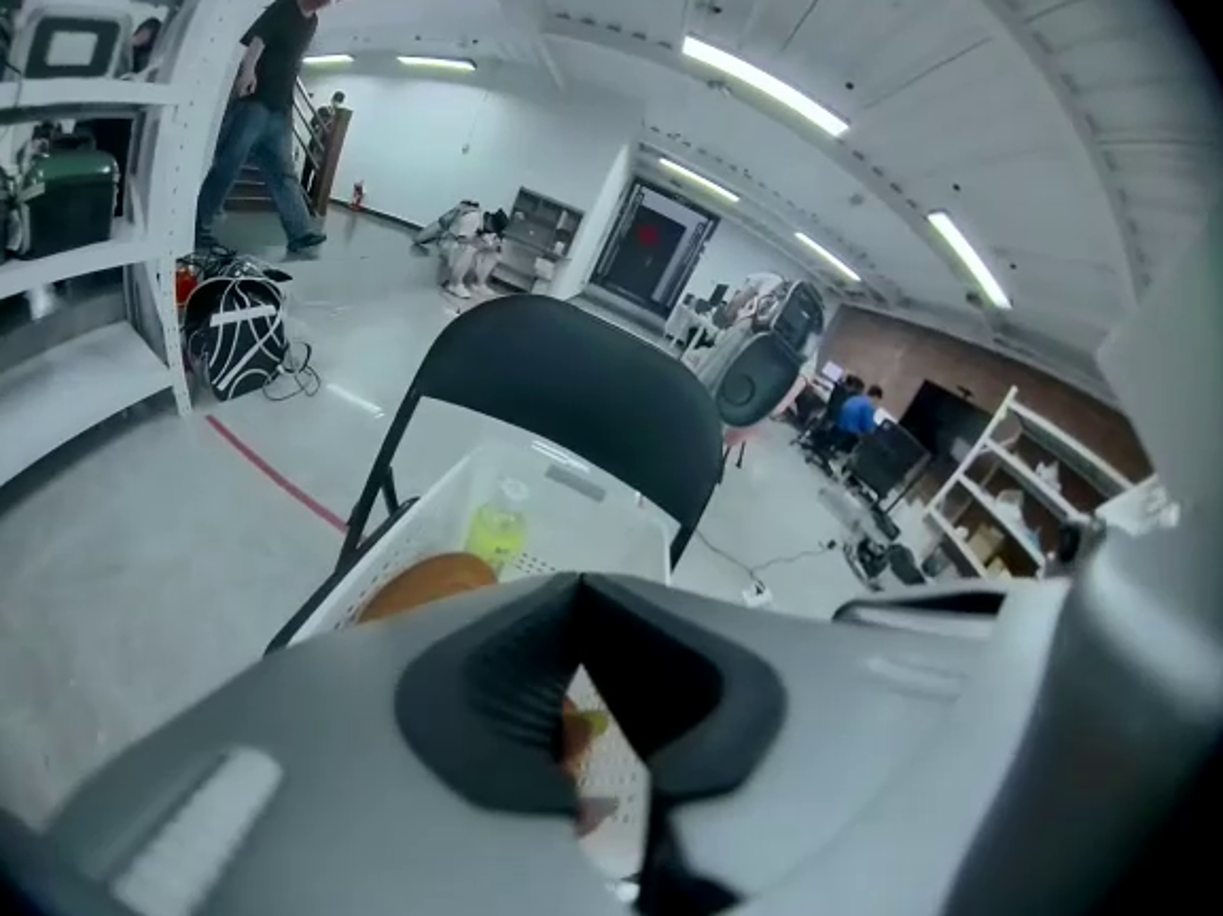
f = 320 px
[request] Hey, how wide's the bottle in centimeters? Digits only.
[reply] 5.9
